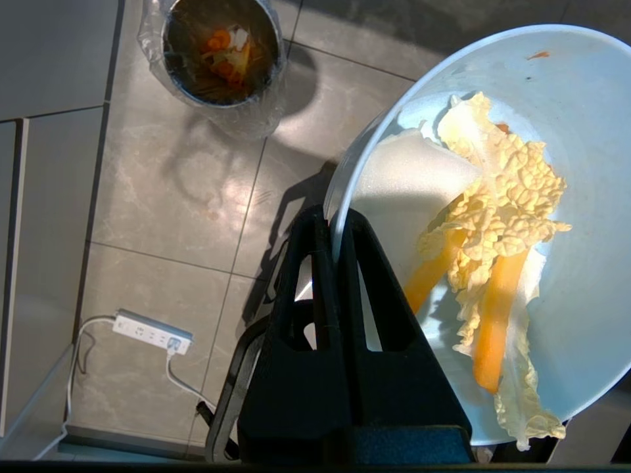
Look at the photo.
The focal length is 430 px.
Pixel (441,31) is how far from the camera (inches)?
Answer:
40.6in.
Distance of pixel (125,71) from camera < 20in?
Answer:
No.
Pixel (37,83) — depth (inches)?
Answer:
23.3in.
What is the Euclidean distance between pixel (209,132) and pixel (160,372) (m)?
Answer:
0.727m.
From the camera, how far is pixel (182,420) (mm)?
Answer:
1333mm.
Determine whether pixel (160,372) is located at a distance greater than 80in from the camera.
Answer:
No.
